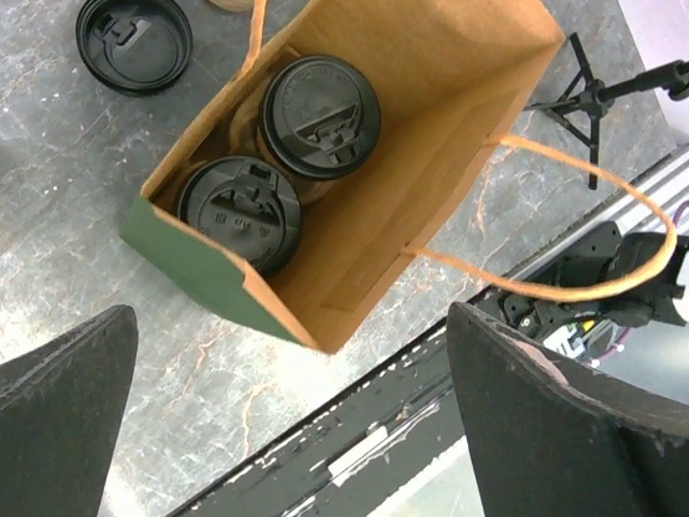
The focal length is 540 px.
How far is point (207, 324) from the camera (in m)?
0.483
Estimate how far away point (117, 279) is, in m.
0.457
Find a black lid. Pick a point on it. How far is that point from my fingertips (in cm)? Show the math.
Where the fingertips would meet: pixel (289, 316), depth ~ 14.9 cm
Black lid: pixel (132, 24), depth ~ 45.1 cm
Forward = object depth - fingertip depth = 45.1 - 14.9 = 30.2 cm
Right of the fingertips ~ -13.7 cm
Down from the fingertips ~ -20.8 cm
Straight-line distance = sqrt(forward**2 + right**2 + down**2) = sqrt(30.2**2 + (-13.7)**2 + (-20.8)**2) = 39.1 cm
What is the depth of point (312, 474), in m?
0.513
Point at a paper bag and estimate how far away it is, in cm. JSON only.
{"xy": [432, 18], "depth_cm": 32.0}
